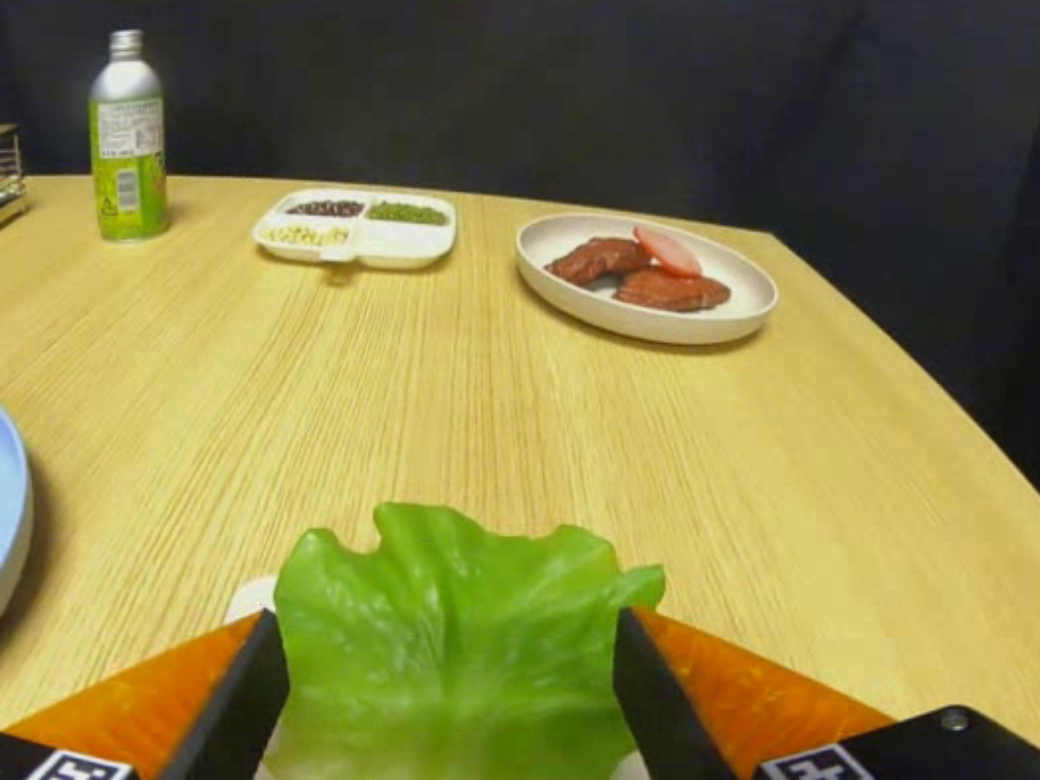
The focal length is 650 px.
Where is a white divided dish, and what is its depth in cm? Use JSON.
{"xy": [357, 226], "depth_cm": 52.8}
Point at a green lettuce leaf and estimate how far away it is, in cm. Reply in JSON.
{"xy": [448, 703], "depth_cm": 13.9}
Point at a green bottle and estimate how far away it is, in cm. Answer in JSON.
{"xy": [129, 143], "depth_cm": 44.9}
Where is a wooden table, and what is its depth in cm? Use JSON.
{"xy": [278, 396], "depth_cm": 32.6}
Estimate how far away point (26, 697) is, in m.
0.15
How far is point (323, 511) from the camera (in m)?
0.25
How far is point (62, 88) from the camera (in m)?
0.72
